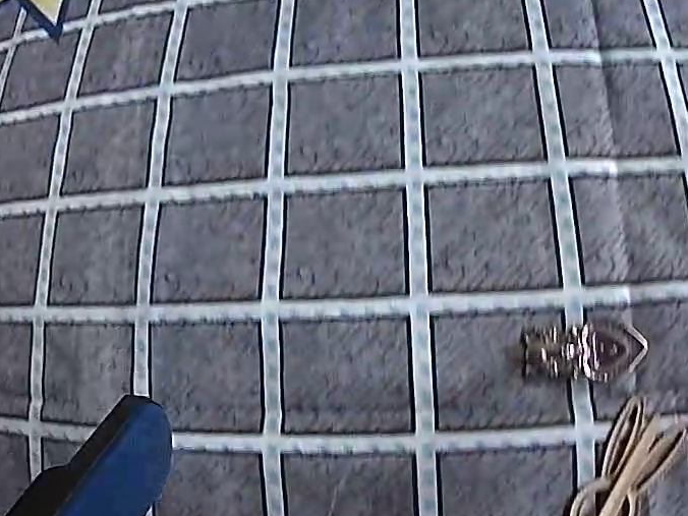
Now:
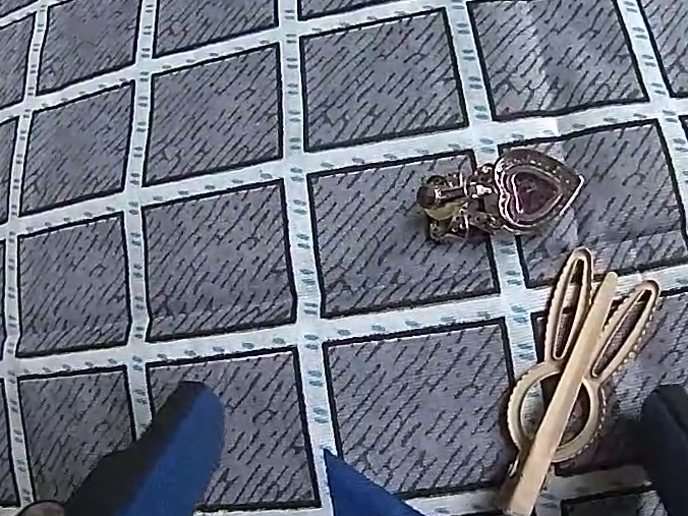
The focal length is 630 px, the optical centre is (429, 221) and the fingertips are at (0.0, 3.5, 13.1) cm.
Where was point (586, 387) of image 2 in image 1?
[629, 497]
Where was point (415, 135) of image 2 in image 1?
[520, 291]
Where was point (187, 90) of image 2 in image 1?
[320, 216]
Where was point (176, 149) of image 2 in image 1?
[310, 270]
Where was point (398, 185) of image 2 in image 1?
[503, 331]
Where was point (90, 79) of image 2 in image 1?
[220, 184]
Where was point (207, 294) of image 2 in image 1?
[337, 401]
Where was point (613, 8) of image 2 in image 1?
[683, 194]
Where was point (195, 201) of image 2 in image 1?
[331, 322]
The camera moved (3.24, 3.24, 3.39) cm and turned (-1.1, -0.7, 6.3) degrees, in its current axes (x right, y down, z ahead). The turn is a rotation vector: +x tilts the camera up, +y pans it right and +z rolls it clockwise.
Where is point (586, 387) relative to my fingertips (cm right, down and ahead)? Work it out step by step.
In image 1: (629, 497)
Lens distortion: too large to triangulate
Depth by eye ≈ 12.1 cm
Right of the camera ≈ 3.2 cm
Down from the camera ≈ 3.3 cm
Offset = (right, down, depth) - fingertips = (3.2, 3.3, 12.1) - (0.0, 3.5, 13.1) = (3.2, -0.2, -1.0) cm
Between the fingers? maybe
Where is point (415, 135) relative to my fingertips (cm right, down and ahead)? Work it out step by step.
In image 1: (520, 291)
Lens distortion: small
With the camera's turn undone = (520, 291) rotated by (1.1, 0.7, -6.3) degrees = (534, 268)
Disparity in y = 268 - 135 = 133 px
Pixels from centre = 268 - 221 = 47 px
Depth = (focal length · move down - pixels from centre · move ahead) / disparity = (630 · 3.24 - 47 · 3.39) / 133 = (2041.2 - 159.33) / 133 = 1881.87 / 133 = 14.1 cm
Right of the camera = (x - centre x) · depth / focal length = (415 - 429) · 14.1 / 630 = -0.3 cm
Down from the camera = (y - centre y) · depth / focal length = (135 - 221) · 14.1 / 630 = -1.9 cm
Offset = (right, down, depth) - fingertips = (-0.3, -1.9, 14.1) - (0.0, 3.5, 13.1) = (-0.3, -5.4, 1.0) cm
Between the fingers? no
